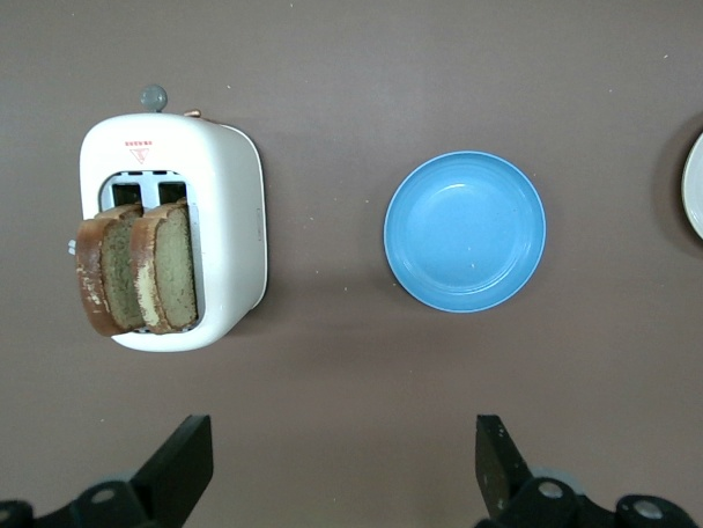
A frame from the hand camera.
**How far is the white toaster from the fingertips, broken down into sideways, up-down and forward-back?**
The white toaster is 7.3 inches left, 4.9 inches up and 9.5 inches forward.

**Please report the distance between the fingertips and the blue plate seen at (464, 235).**
The gap is 16.8 inches.

**is the slice seen at (104, 235) more right than the gripper fingers**
No.

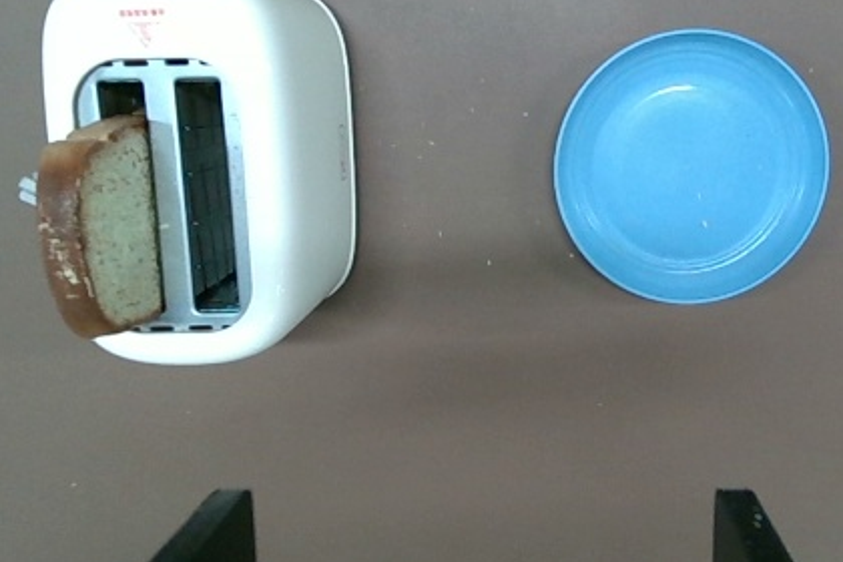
**How far is the slice seen at (99, 243) from the fingertips, broken down into sideways, up-down and forward-back?**
The slice seen at (99, 243) is 7.9 inches left, 1.1 inches up and 8.3 inches forward.

**Please report the distance between the fingertips and the blue plate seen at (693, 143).**
The gap is 17.4 inches.

**is the toaster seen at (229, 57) more right than the gripper fingers**
No.

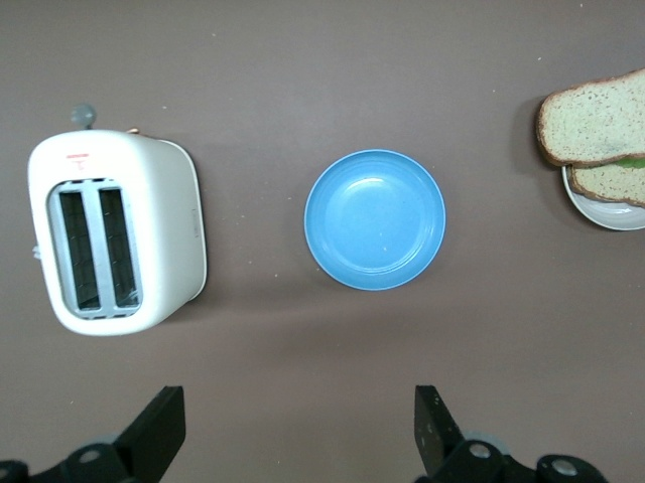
**How far is the white toaster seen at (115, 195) from the fingertips, broken down into sideways, up-down and forward-back?**
The white toaster is 8.7 inches left, 3.7 inches up and 10.6 inches forward.

**Please report the distance between the fingertips and the blue plate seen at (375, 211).**
The gap is 16.6 inches.

